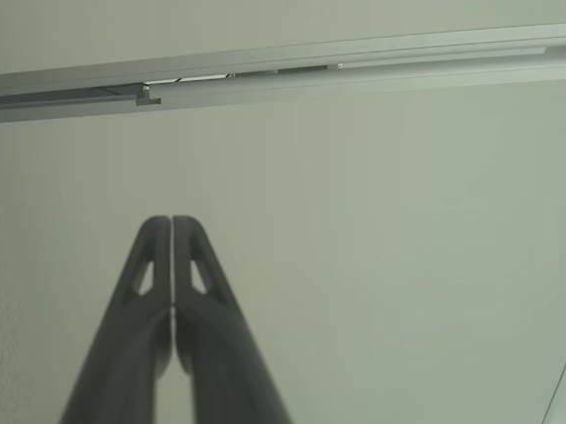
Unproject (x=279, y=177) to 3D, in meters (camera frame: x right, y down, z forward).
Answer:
(-0.007, -0.054, 0.763)

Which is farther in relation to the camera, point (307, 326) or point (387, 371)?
point (387, 371)

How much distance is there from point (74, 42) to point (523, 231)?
78.8 cm

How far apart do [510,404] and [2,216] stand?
1132 millimetres

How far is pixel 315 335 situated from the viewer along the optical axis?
0.94 metres

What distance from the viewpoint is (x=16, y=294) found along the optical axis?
386 millimetres

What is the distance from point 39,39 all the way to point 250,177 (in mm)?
360

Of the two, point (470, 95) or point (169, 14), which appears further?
point (470, 95)

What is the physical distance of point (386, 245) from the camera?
871 mm

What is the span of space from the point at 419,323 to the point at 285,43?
0.59 meters

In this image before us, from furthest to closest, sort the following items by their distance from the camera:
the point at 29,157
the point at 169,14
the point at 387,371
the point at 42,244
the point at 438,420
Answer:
1. the point at 438,420
2. the point at 387,371
3. the point at 42,244
4. the point at 29,157
5. the point at 169,14

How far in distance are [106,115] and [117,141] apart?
0.137ft

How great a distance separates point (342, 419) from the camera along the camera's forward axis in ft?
3.53

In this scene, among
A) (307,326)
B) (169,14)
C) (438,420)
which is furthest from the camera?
(438,420)

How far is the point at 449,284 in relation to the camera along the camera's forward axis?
947 millimetres

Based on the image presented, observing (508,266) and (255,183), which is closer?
(255,183)

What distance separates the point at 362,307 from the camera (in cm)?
93.1

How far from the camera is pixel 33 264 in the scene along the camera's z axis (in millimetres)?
735

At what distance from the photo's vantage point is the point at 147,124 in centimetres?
67.4

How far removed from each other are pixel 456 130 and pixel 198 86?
396 millimetres

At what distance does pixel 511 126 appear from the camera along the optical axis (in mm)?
812

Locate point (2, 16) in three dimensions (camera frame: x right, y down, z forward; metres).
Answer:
(-0.348, -0.248, 0.546)

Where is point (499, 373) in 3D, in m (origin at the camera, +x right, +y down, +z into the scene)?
(0.430, 0.327, 1.097)
